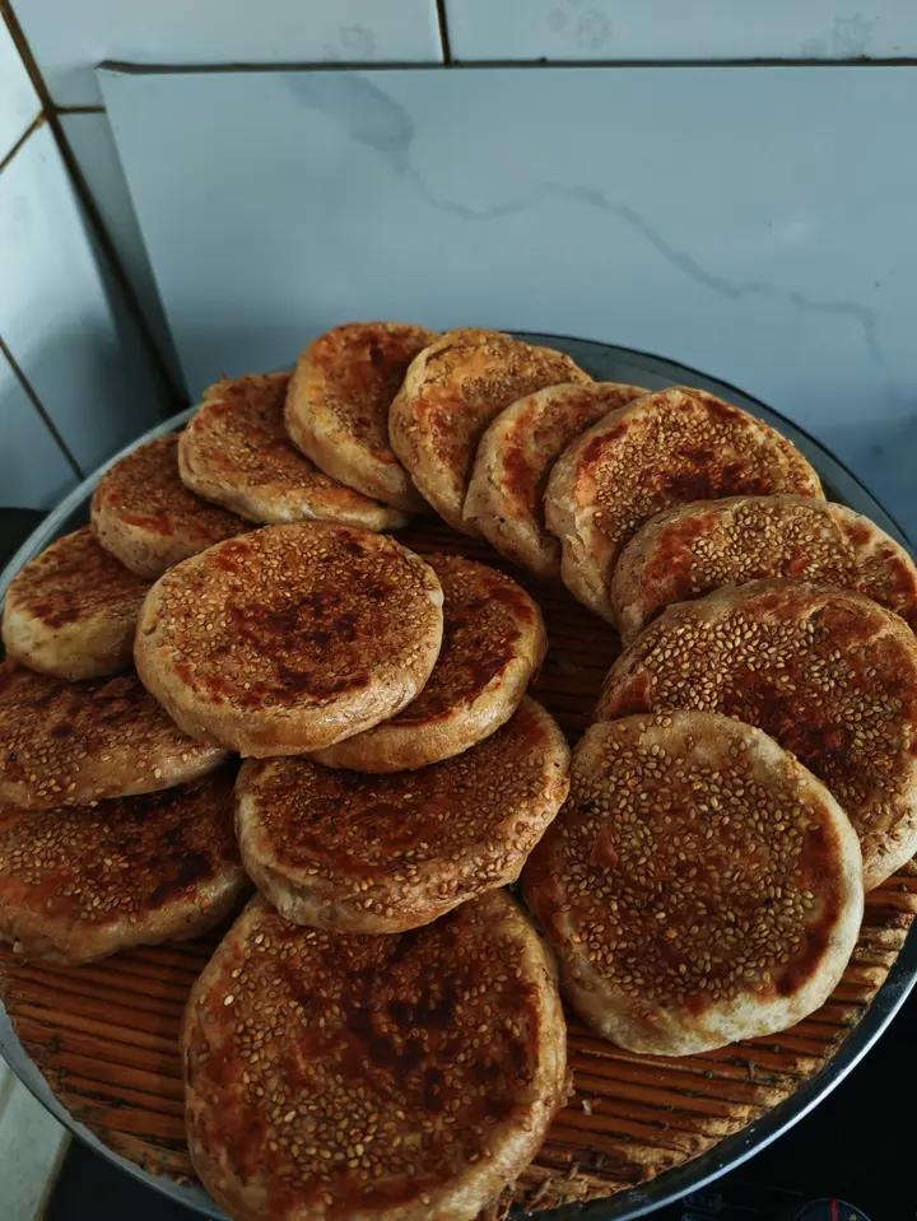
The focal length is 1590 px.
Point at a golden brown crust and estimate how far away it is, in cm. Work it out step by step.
Position in the image: (696, 885)
Edge pixels: (647, 717), (741, 1038)
Apparent size = √((741 − 647)² + (1038 − 717)²) = 334 px
Real size ≈ 9.0 cm
Distance = focal length × real size / apparent size = 1590 × 9.0 / 334 = 42.8 cm
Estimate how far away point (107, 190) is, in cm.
59.6
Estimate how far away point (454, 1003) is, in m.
0.423
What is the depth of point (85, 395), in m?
0.625
